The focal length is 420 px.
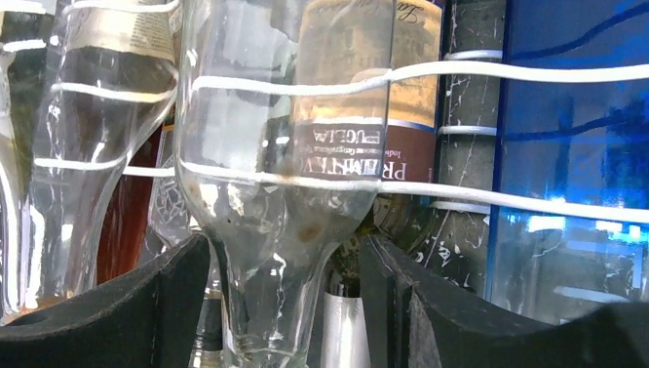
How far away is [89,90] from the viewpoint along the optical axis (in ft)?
0.479

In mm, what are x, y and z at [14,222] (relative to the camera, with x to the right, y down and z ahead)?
(-115, 14, 150)

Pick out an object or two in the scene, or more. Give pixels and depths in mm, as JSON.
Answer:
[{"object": "blue bottle", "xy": [594, 152], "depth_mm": 211}]

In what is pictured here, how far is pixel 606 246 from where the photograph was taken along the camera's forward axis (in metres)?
0.208

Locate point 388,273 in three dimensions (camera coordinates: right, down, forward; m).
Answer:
(0.016, 0.022, 0.104)

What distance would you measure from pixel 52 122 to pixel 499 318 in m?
0.154

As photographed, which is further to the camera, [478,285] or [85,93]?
[478,285]

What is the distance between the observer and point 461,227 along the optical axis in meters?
0.236

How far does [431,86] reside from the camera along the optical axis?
7.46 inches

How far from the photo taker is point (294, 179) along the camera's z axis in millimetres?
125

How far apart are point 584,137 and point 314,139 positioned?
157 mm

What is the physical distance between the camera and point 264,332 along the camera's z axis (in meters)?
0.130

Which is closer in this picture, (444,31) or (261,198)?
(261,198)

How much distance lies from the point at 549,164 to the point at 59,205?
225 mm

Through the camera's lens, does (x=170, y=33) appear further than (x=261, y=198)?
Yes

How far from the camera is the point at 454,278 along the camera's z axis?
0.771 feet

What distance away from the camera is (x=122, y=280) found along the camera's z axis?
0.096 meters

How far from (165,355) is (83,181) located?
88 millimetres
